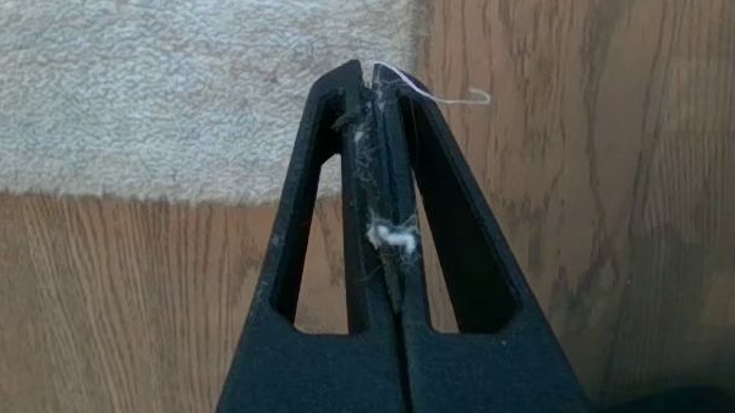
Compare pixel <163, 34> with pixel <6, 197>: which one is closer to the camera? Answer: Pixel <163, 34>
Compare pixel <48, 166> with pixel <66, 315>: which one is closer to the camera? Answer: Pixel <48, 166>
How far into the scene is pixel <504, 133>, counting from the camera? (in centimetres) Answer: 47.4 cm
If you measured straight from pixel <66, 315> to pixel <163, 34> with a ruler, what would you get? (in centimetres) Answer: 22.2 cm
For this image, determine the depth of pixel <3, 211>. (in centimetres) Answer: 48.5 cm
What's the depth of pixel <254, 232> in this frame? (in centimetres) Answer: 50.1 cm
